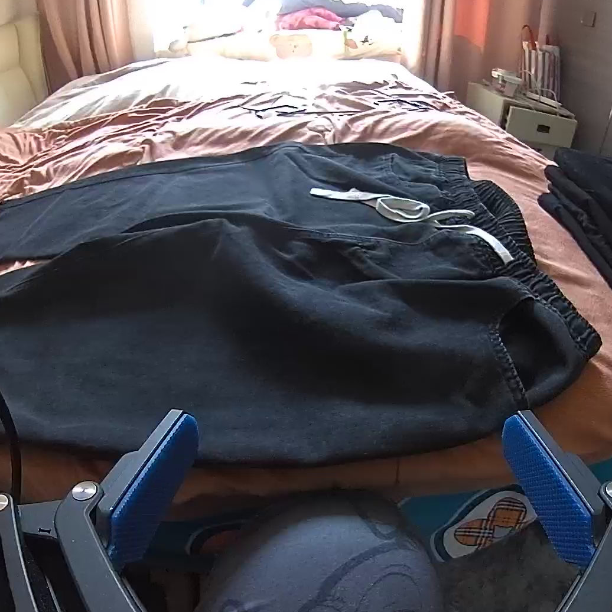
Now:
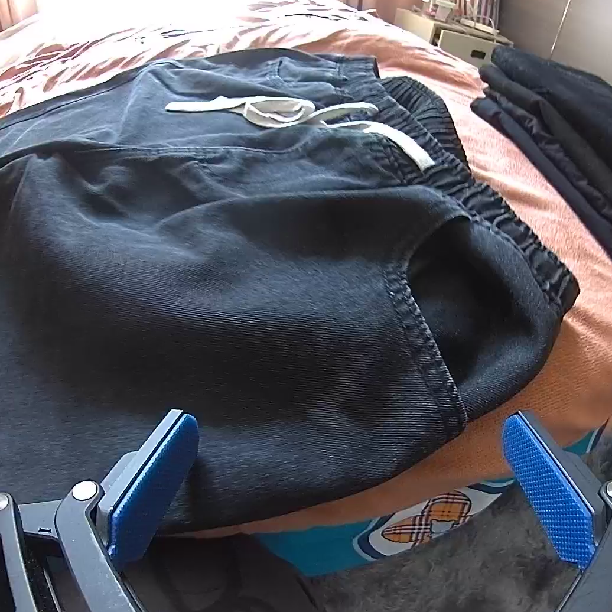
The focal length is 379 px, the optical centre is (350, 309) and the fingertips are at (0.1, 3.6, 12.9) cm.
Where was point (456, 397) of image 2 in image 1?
[524, 394]
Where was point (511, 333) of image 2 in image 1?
[555, 365]
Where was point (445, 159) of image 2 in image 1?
[520, 256]
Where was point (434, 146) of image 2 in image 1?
[513, 245]
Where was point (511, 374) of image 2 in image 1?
[551, 387]
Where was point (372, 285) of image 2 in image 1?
[481, 335]
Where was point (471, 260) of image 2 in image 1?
[533, 322]
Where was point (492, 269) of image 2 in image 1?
[545, 328]
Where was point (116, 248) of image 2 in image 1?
[328, 302]
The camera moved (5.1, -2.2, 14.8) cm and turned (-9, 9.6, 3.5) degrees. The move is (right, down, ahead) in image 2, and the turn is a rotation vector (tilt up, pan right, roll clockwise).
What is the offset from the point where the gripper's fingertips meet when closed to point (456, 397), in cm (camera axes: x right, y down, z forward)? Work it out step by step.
In image 1: (524, 394)
Lens distortion: too large to triangulate
Depth ~ 17.2 cm
Right of the camera ~ 5.1 cm
Down from the camera ~ 4.2 cm
From the fingertips = (right, down, depth) - fingertips = (5.1, 4.2, 17.2) - (0.1, 3.6, 12.9) = (5.0, 0.6, 4.3) cm
Would the fingertips close on that exact spot? no
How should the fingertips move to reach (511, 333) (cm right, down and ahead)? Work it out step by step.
In image 1: (555, 365)
Lens distortion: too large to triangulate
Depth ~ 20.0 cm
Right of the camera ~ 9.2 cm
Down from the camera ~ 1.4 cm
From the fingertips = (right, down, depth) - fingertips = (9.2, 1.4, 20.0) - (0.1, 3.6, 12.9) = (9.1, -2.2, 7.1) cm
Would the fingertips close on that exact spot? no
